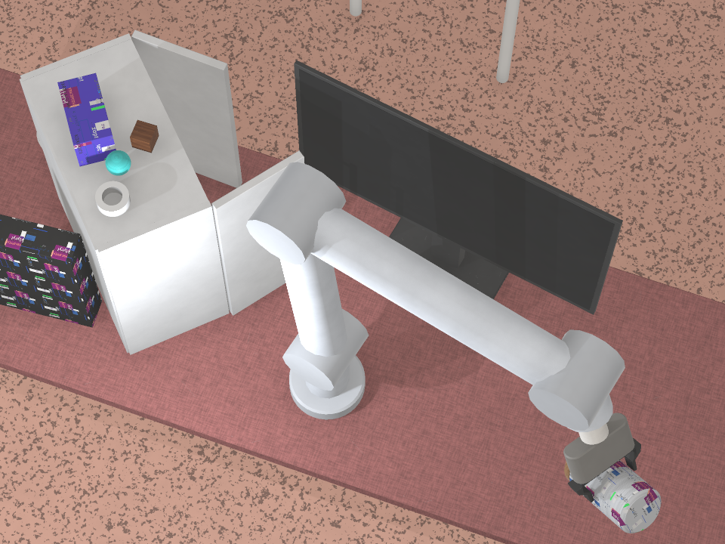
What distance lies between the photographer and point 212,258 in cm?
303.4

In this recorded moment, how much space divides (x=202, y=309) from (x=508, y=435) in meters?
0.573

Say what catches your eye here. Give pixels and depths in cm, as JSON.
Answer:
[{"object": "cube", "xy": [144, 136], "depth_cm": 288.1}, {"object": "monitor", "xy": [454, 196], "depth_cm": 302.0}]

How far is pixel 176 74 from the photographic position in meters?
3.050

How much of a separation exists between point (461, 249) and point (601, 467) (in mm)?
600

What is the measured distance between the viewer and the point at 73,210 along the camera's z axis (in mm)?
2994

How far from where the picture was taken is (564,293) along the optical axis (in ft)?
10.223

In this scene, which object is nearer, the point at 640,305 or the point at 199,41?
the point at 640,305

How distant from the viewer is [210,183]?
3364mm

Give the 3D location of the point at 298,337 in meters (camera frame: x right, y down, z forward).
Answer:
(-0.105, 0.107, 3.016)

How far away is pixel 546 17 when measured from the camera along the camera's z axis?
4279mm

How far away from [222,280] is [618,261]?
1.201m

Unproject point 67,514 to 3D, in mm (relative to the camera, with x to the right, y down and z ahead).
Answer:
(-607, 498, 3788)

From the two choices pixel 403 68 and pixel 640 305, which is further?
pixel 403 68

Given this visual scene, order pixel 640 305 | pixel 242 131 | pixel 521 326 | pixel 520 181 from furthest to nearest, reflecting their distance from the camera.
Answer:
1. pixel 242 131
2. pixel 640 305
3. pixel 520 181
4. pixel 521 326

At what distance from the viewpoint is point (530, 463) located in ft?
10.324

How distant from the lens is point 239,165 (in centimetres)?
329.6

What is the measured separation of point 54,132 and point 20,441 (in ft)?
3.669
